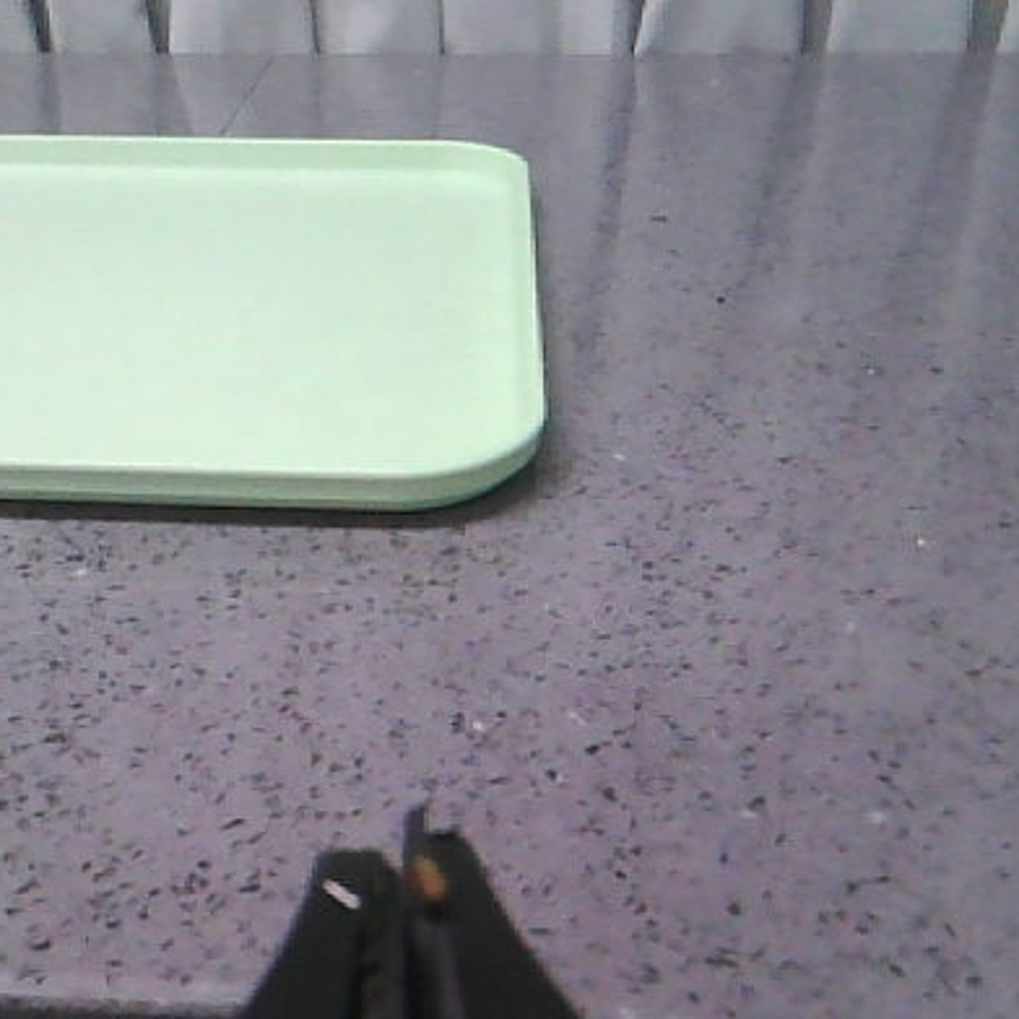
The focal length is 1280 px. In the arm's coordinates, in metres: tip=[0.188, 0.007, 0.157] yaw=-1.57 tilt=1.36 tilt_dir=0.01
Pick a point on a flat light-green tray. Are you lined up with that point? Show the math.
Flat light-green tray: at (71, 313)
Spot straight below the gripper: below the picture
Offset right in the picture ~ -0.094 m
Offset up in the picture ~ 0.280 m
Picture right, in the arm's axes = (cos(yaw), sin(yaw)) = (cos(-1.57), sin(-1.57)) = (0.001, -1.000)
Picture up, in the arm's axes = (-sin(yaw), cos(yaw)) = (1.000, 0.001)
Move = offset right * picture right + offset up * picture up = -0.094 * (0.001, -1.000) + 0.280 * (1.000, 0.001) = (0.280, 0.094) m
Target = tip + move = (0.188, 0.007) + (0.280, 0.094) = (0.468, 0.101) m
Distance to move = sqrt(0.280**2 + 0.094**2) = 0.295 m
Lined up (within 0.02 m)? 0.295 >= 0.02, so no
